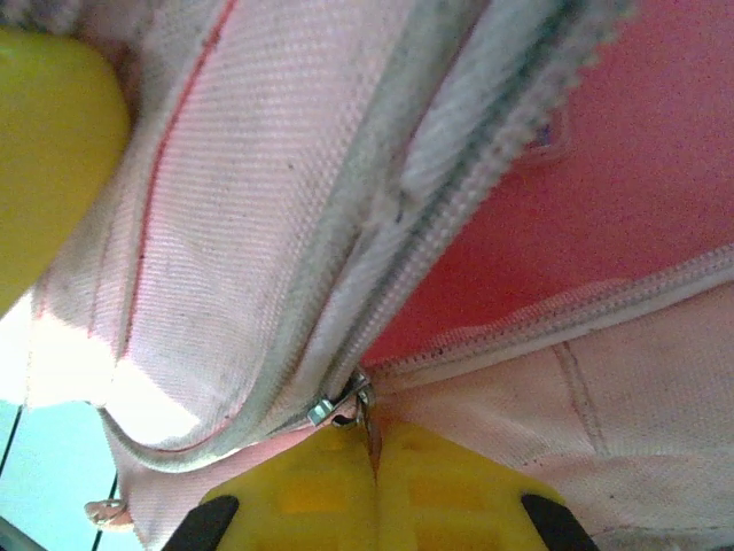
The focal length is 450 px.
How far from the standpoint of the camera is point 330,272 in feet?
0.22

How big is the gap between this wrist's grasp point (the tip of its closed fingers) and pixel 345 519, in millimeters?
35

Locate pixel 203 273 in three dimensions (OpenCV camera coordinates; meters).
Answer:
(-0.028, -0.001, 0.077)

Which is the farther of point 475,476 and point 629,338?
point 629,338

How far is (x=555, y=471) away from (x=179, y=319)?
0.08m

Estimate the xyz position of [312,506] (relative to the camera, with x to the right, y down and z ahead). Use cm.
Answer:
(-0.8, 3.5, 7.1)

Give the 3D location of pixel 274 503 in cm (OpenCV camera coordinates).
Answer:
(-1.3, 3.2, 6.4)

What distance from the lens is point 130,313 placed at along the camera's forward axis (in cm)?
8.5

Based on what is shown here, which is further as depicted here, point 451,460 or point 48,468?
point 48,468

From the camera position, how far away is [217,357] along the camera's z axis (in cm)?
8.3

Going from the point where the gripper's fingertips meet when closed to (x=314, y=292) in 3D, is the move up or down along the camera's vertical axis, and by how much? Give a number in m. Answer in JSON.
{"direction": "up", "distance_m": 0.033}

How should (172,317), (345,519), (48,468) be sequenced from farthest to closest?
1. (48,468)
2. (172,317)
3. (345,519)

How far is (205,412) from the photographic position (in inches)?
3.57

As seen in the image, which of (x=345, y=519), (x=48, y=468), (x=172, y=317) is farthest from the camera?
(x=48, y=468)

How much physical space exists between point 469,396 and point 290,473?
1.61 inches

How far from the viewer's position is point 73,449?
0.960 feet

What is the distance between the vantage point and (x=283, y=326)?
0.240ft

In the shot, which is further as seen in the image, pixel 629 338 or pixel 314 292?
pixel 629 338

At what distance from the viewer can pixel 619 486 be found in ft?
0.32

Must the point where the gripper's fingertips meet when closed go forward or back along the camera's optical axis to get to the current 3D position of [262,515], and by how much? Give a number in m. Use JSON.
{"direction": "back", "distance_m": 0.033}

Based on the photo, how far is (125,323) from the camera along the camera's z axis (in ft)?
0.28

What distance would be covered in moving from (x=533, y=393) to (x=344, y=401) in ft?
0.13

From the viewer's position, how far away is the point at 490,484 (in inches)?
2.59

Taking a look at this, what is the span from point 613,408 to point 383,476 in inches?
1.98

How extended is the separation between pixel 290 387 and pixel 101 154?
47mm

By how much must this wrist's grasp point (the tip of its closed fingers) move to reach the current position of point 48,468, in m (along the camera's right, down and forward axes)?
(-0.213, 0.091, 0.205)

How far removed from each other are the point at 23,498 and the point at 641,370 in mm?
379
